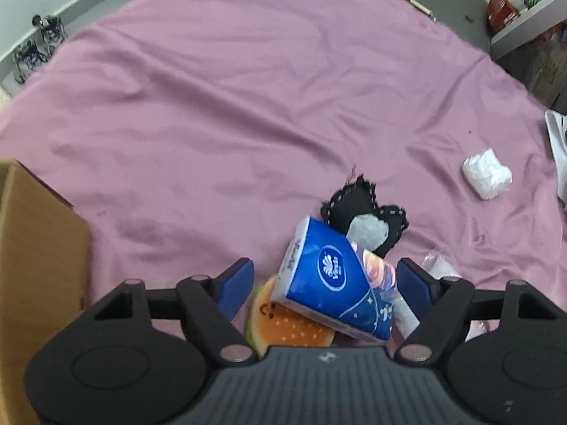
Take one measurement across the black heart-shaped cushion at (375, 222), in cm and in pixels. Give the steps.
Real span ≈ 5.4 cm
Edges: (334, 192), (399, 239)
Span in the image = sqrt((399 - 334)^2 + (239 - 192)^2) = 80 px
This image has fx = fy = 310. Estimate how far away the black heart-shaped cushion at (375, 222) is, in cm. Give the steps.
Depth = focal length * real span / span in the image = 310 * 5.4 / 80 = 20.9 cm
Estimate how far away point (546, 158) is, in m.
0.320
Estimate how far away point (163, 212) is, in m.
0.183
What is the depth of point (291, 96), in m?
0.253
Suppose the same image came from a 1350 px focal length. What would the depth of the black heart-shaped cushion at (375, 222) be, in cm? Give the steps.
Depth = focal length * real span / span in the image = 1350 * 5.4 / 80 = 91.1 cm
